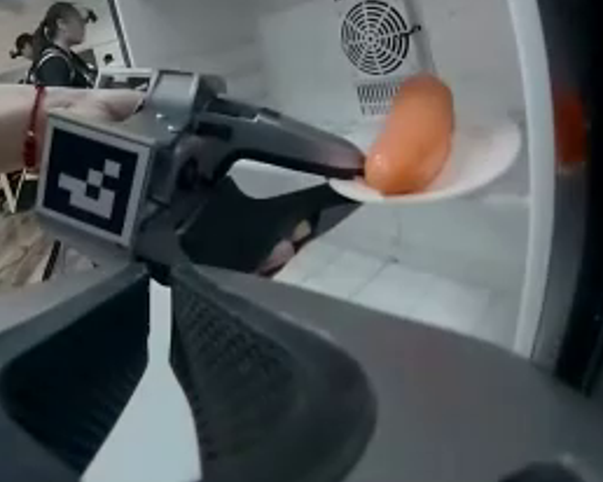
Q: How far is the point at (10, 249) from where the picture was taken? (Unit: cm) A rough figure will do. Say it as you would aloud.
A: two hundred thirty centimetres
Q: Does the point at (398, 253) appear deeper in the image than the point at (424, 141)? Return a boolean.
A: true
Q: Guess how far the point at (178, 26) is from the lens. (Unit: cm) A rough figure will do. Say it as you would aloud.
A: thirty-six centimetres
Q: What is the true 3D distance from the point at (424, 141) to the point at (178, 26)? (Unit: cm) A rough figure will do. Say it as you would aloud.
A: thirty-two centimetres
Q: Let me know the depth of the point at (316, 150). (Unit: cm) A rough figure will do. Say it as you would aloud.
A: twenty-one centimetres
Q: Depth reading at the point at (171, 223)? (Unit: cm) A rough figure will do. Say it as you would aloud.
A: eighteen centimetres
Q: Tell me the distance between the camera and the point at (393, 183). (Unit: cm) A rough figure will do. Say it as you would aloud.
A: twenty centimetres
